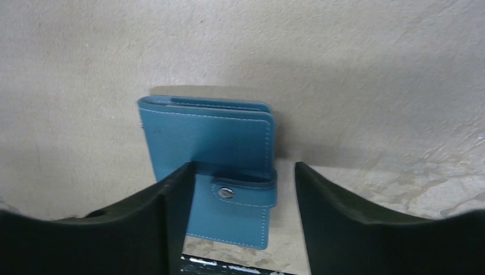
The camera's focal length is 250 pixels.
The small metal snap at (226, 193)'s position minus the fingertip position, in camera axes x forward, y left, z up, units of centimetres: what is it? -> (-0.2, 1.0, -1.5)
